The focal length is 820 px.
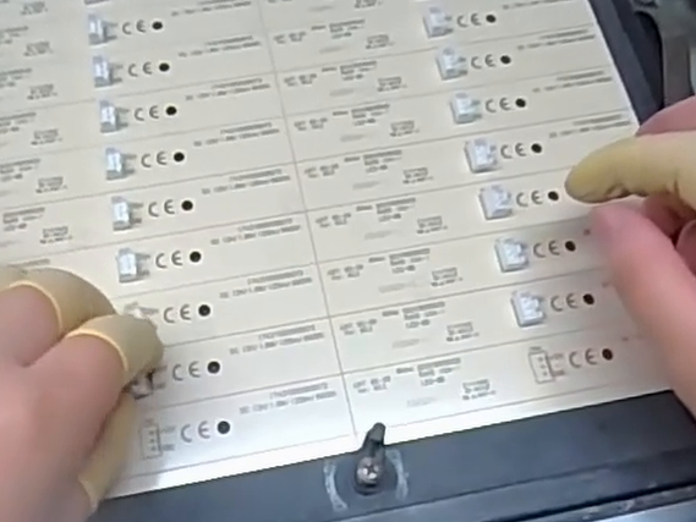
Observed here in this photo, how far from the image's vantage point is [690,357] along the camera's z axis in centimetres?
22.2

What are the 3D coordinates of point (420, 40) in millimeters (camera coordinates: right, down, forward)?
(28, -86, 323)

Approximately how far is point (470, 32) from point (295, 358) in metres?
0.149

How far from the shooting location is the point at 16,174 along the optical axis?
0.936 ft

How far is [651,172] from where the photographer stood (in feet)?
0.761

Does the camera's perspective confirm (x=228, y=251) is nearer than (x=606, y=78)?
Yes

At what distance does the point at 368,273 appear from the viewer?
0.284 meters

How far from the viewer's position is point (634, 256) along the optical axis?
23.6cm

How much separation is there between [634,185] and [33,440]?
174 mm

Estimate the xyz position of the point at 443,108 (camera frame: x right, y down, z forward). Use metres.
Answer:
(0.036, -0.058, 0.312)

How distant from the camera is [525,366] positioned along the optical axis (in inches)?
10.94

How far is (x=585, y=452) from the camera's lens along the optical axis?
0.268 m

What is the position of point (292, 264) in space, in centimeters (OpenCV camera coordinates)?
(-1.9, 0.1, 28.3)

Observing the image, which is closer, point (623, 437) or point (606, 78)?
point (623, 437)

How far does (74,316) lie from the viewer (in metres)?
0.215

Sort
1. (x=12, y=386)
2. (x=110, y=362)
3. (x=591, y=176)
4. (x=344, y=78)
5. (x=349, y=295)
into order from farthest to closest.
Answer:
(x=344, y=78)
(x=349, y=295)
(x=591, y=176)
(x=110, y=362)
(x=12, y=386)

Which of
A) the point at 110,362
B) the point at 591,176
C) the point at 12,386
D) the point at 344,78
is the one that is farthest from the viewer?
the point at 344,78

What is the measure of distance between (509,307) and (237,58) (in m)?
0.138

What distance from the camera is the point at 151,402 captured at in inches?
10.21

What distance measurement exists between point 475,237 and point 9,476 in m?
0.177

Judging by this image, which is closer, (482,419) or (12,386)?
(12,386)

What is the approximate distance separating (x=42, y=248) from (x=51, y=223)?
0.035ft

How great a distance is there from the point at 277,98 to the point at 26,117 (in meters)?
0.093
